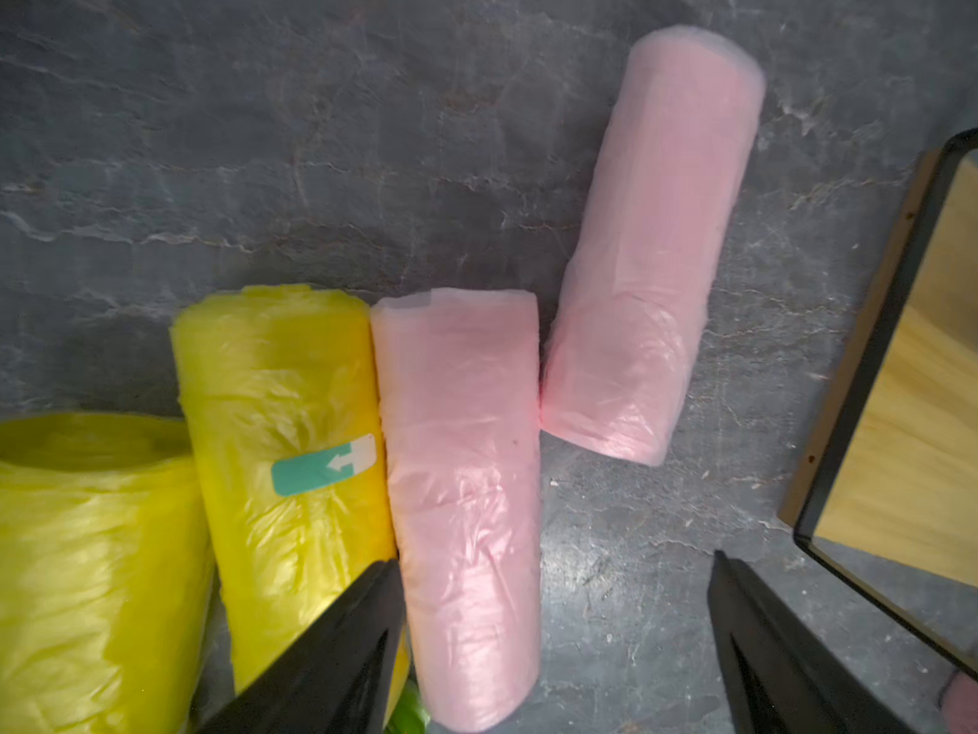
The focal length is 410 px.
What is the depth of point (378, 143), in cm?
14.8
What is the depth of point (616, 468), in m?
0.194
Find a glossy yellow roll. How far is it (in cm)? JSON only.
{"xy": [272, 350], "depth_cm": 11.3}
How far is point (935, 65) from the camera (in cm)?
21.0
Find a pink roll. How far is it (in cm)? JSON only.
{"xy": [631, 319], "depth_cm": 13.7}
